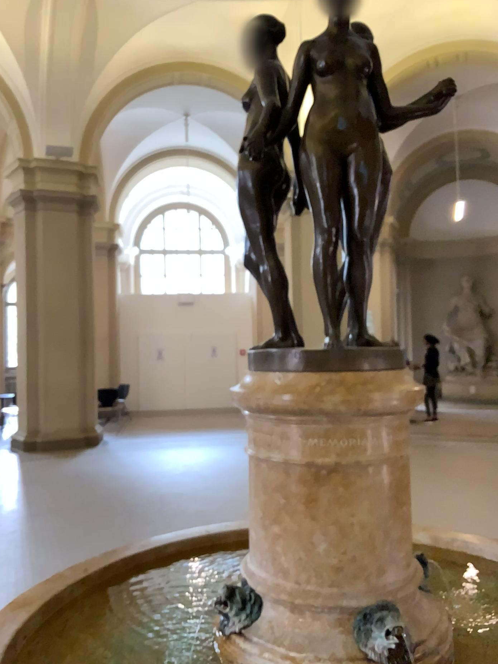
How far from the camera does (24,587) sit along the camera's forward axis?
388cm

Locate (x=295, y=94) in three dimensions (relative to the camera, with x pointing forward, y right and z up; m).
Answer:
(1.56, 0.12, 0.64)

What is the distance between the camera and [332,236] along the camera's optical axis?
4.83 feet

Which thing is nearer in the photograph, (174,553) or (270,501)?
(270,501)

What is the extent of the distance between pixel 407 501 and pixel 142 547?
116cm

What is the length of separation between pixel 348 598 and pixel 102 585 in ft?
3.37

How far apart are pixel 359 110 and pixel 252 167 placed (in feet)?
1.00

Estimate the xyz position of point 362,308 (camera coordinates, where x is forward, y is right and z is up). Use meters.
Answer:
(1.60, 0.31, 0.06)

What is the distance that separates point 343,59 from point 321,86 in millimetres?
86

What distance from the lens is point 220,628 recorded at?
59.1 inches

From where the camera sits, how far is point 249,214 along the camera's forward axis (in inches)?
62.8

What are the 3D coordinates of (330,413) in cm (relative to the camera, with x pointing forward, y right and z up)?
(139, 20, -20)

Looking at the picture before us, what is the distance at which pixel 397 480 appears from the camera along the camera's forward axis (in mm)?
1473

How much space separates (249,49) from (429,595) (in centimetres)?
162

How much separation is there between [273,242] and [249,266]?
0.10 m

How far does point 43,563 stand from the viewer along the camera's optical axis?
4197mm

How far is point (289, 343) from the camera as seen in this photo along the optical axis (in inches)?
64.9

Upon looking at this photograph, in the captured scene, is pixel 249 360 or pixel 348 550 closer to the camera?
pixel 348 550

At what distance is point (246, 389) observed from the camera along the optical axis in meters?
1.48

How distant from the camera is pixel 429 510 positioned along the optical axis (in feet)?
10.3
